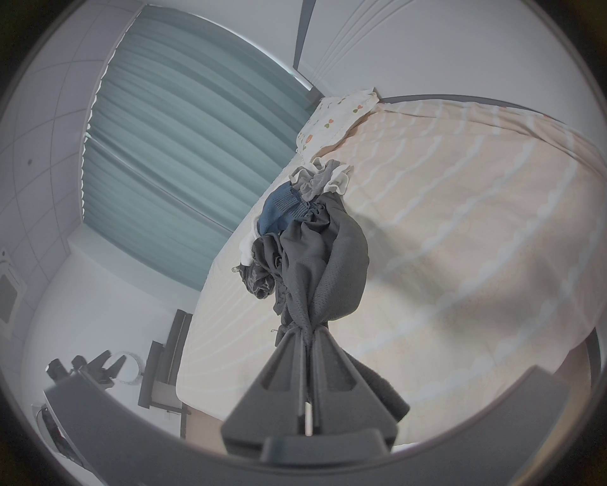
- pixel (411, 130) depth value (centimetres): 30.3
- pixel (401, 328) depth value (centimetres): 16.1
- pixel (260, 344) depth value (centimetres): 35.9
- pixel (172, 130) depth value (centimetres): 112.4
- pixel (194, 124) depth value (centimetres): 114.3
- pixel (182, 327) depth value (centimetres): 209.7
